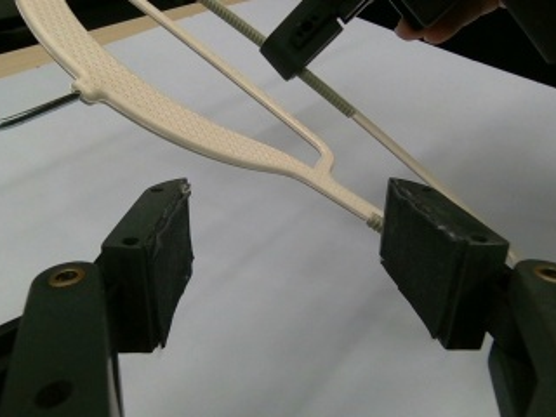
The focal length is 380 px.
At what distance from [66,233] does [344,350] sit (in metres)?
0.18

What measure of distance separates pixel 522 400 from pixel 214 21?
516 mm

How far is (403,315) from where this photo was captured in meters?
0.22

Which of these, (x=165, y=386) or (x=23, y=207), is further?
(x=23, y=207)

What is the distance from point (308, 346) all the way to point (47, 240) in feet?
0.57

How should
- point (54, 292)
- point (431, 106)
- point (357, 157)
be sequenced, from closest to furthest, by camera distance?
point (54, 292) → point (357, 157) → point (431, 106)

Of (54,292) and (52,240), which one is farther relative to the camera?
(52,240)

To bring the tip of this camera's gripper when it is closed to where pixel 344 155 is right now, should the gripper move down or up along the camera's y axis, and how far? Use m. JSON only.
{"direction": "up", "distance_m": 0.040}

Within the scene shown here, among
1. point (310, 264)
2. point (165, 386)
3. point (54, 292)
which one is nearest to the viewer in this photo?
point (54, 292)

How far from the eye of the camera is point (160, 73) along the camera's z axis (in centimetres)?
38.4

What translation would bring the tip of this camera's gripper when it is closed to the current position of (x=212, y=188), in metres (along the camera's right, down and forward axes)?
(-0.049, -0.010, 0.171)

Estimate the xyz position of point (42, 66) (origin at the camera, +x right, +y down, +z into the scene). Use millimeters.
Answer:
(-243, -146, 377)

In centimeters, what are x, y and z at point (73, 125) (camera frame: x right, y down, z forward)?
(-17.4, -7.0, 31.4)

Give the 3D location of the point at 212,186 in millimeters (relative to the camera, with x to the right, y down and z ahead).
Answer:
(-49, -16, 279)

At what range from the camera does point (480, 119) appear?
0.38 m

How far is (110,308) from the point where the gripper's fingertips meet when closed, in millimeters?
56

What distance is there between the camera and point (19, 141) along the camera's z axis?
0.29 metres

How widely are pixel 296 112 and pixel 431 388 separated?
0.831 ft

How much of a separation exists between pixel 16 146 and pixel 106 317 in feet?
0.98

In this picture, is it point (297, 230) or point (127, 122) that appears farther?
point (127, 122)

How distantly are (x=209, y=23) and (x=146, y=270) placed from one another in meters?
0.48

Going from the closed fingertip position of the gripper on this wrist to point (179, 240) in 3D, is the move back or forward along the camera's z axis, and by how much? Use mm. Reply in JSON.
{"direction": "back", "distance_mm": 18}

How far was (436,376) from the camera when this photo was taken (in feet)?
0.66

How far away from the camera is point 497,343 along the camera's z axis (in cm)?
7.6

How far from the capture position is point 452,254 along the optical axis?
7.8 cm

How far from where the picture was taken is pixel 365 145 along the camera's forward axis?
13.11 inches

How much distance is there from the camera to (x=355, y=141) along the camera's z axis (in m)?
0.33
